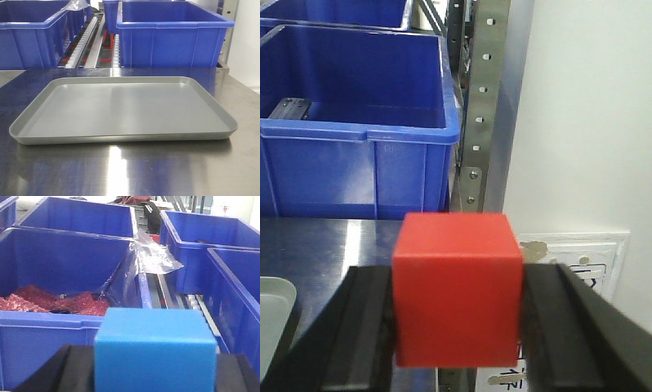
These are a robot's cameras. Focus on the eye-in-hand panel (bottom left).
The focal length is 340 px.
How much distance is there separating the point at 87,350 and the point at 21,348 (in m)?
0.480

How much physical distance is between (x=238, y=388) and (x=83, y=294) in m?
0.896

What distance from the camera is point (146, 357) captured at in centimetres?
9.0

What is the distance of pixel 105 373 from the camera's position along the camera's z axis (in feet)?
0.305

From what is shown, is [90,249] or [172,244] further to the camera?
[172,244]

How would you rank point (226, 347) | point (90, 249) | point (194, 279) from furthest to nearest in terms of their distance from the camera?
1. point (194, 279)
2. point (90, 249)
3. point (226, 347)

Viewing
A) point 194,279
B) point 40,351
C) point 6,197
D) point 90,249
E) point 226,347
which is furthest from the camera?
point 6,197

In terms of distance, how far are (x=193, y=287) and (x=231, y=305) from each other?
0.265 metres

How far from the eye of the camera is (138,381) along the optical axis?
0.308 ft

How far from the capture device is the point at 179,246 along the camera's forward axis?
3.308ft

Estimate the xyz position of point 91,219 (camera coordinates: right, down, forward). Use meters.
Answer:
(-0.157, -0.304, 1.406)

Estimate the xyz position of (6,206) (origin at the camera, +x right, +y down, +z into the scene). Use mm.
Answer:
(-427, -302, 1211)

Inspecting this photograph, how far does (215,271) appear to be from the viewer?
0.947 m

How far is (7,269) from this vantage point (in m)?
0.874

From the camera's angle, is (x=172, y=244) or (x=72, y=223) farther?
(x=72, y=223)

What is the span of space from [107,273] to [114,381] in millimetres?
896

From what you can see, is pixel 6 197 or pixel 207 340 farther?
pixel 6 197

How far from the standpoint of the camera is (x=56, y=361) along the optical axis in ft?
0.339

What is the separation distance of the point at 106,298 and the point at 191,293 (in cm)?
28.4

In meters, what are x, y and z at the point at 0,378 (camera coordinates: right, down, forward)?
(-0.215, 0.141, 0.580)

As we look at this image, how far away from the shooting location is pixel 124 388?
0.095 meters

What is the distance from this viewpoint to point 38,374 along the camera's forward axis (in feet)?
0.318

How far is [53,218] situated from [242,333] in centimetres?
93.7
